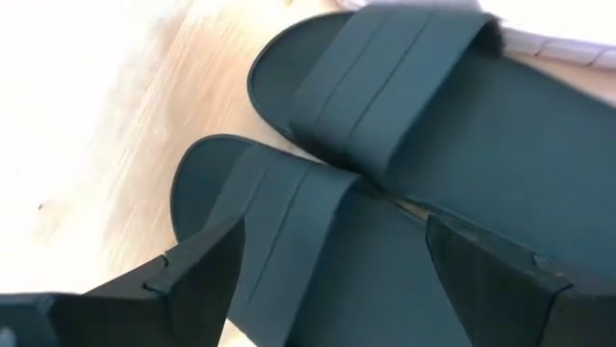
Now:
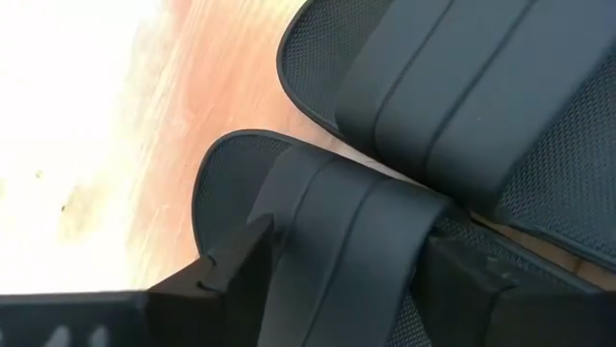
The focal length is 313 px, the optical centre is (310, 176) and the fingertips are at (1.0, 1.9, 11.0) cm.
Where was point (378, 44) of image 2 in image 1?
[319, 70]
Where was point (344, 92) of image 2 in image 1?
[295, 103]
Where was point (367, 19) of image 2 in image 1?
[315, 53]
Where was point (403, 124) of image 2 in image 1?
[333, 125]
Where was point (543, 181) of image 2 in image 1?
[420, 163]
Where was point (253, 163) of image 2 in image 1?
[222, 160]
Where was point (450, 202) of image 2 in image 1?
[358, 178]
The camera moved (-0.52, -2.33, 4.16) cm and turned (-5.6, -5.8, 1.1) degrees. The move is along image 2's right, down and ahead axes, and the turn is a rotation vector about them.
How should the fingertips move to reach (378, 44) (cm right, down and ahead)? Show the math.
Same point in image 1: (319, 70)
Lens distortion: small
Corrected for the turn = (319, 70) rotated by (5.6, 5.8, -1.1) degrees = (349, 33)
Shift in x = 349 − 378 = -29 px
Pixels from centre = 349 − 310 = 39 px
Depth = (focal length × move right − pixels from centre × move ahead) / shift = (313 × (-0.52) − 39 × 4.16) / (-29) = (-162.76 − 162.24) / (-29) = -325 / (-29) = 11.2 cm
Right of the camera = (x − centre x) × depth / focal length = (378 − 310) × 11.2 / 313 = 2.4 cm
Down from the camera = (y − centre y) × depth / focal length = (44 − 176) × 11.2 / 313 = -4.7 cm
Offset = (right, down, depth) − fingertips = (2.4, -4.7, 11.2) − (1.0, 1.9, 11.0) = (1.4, -6.6, 0.2) cm
Would closing now pinch that exact spot? no
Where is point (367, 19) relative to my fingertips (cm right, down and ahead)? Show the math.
Same point in image 1: (315, 53)
Lens distortion: small
Corrected for the turn = (315, 53) rotated by (5.6, 5.8, -1.1) degrees = (345, 15)
Shift in x = 345 − 367 = -22 px
Pixels from centre = 345 − 310 = 35 px
Depth = (focal length × move right − pixels from centre × move ahead) / shift = (313 × (-0.52) − 35 × 4.16) / (-22) = (-162.76 − 145.6) / (-22) = -308.36 / (-22) = 14.0 cm
Right of the camera = (x − centre x) × depth / focal length = (367 − 310) × 14.0 / 313 = 2.5 cm
Down from the camera = (y − centre y) × depth / focal length = (19 − 176) × 14.0 / 313 = -7.0 cm
Offset = (right, down, depth) − fingertips = (2.5, -7.0, 14.0) − (1.0, 1.9, 11.0) = (1.5, -8.9, 3.0) cm
Would closing now pinch that exact spot? no
